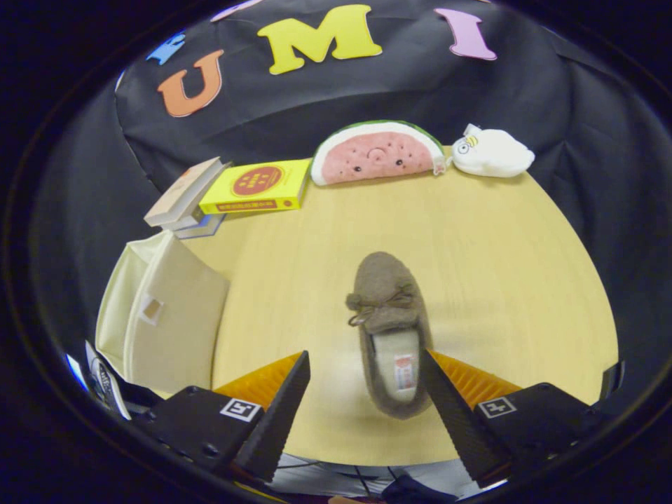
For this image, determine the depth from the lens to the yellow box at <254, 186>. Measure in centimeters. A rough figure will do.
50cm.
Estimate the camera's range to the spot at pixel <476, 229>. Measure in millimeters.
342mm.
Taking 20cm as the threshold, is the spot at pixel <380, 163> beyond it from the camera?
Yep.
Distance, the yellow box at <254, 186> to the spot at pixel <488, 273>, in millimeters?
524mm.
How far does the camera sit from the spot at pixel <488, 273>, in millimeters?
276mm.
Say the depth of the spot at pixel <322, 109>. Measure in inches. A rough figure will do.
23in.
